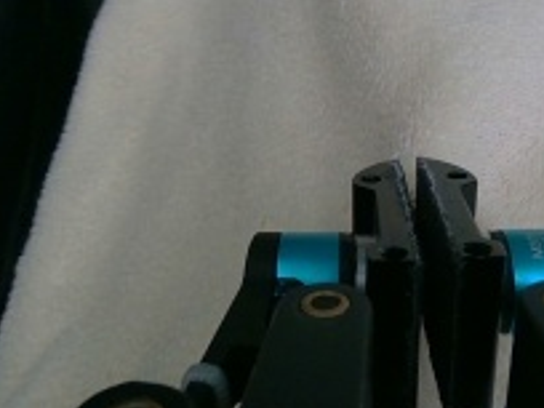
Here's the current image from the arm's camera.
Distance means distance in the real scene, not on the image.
dist the spot at pixel [161, 342] to the spot at pixel [108, 286]: 2.8 centimetres
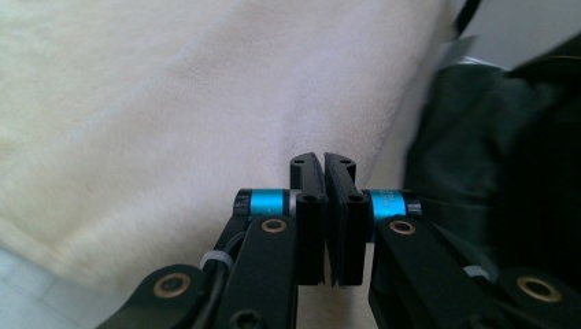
dist the spot at pixel [366, 307] to the towel at [170, 103]: 17.5 centimetres
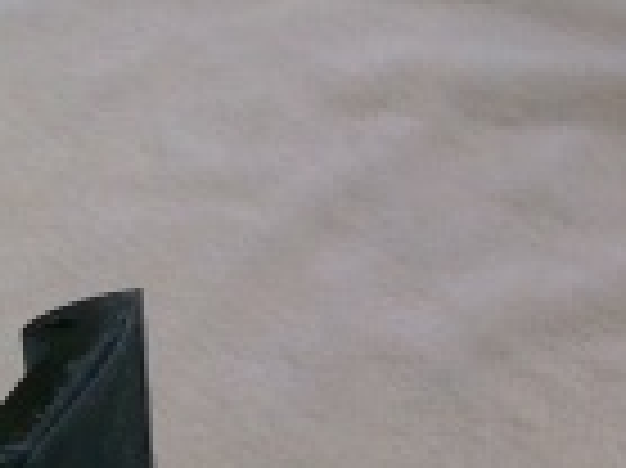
dist the spot at pixel [578, 191] to the towel at [461, 294]: 5.5 centimetres
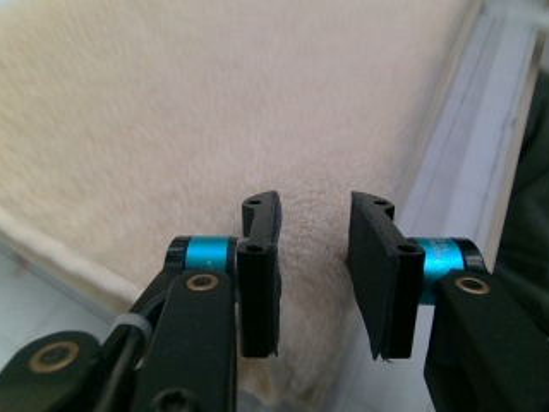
dist the spot at pixel [177, 36] to the towel at [172, 110]: 5.5 centimetres
